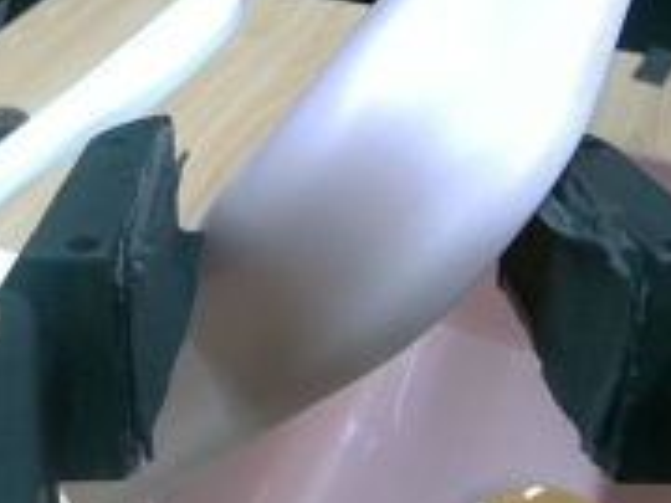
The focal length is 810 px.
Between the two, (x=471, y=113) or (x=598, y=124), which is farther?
(x=598, y=124)

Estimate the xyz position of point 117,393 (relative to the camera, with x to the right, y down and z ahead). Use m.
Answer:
(-0.022, 0.014, 0.080)

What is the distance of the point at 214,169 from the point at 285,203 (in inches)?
16.53

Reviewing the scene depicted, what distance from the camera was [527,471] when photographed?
13.83 inches

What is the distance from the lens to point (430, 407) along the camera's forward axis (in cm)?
37.3

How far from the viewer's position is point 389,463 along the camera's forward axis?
1.159 feet

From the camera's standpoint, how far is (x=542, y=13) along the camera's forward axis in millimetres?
94

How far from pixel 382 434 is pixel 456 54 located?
0.955ft

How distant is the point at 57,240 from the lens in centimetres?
7.9

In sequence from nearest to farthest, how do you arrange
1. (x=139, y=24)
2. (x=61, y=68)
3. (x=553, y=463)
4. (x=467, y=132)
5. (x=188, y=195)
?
(x=467, y=132), (x=553, y=463), (x=188, y=195), (x=61, y=68), (x=139, y=24)

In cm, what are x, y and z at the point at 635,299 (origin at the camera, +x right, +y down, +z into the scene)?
(2.9, 0.5, 8.0)

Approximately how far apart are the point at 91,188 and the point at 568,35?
57 millimetres

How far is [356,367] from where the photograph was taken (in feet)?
0.314

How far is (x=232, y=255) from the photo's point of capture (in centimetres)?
9.4

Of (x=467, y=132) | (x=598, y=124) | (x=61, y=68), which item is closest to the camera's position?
(x=467, y=132)

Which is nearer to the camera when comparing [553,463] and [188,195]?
[553,463]

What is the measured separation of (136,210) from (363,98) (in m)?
0.028

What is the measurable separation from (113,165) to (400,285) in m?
0.037

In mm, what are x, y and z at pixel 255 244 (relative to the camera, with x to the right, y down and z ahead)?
(-9, -1, 92)

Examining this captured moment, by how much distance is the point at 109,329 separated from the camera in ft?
0.254

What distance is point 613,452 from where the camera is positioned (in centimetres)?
8.8

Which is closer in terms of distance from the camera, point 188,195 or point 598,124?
point 188,195

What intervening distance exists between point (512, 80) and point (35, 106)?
1.710 ft
